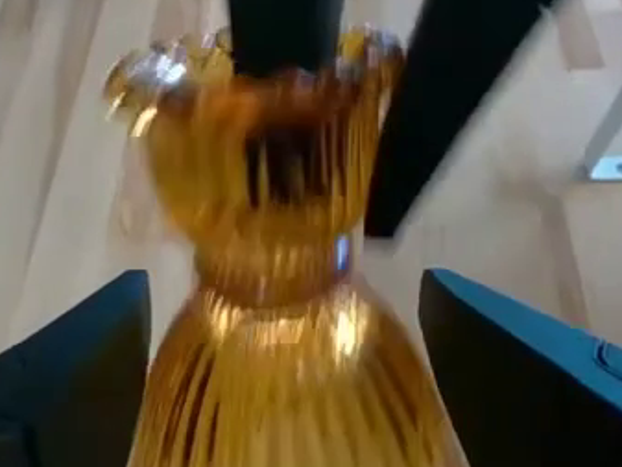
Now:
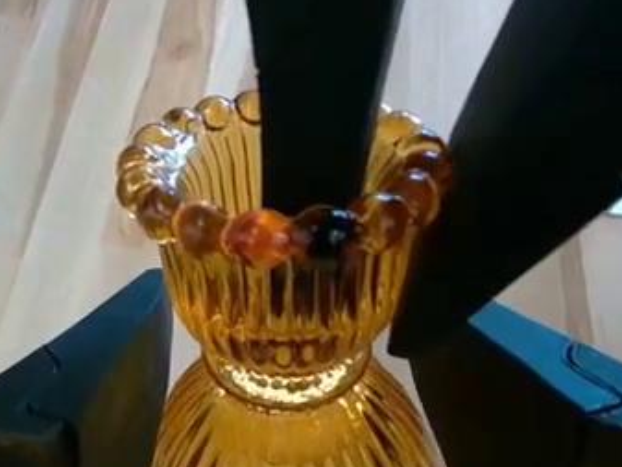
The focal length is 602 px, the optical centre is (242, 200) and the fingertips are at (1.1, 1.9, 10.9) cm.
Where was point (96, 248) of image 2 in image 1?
[101, 245]
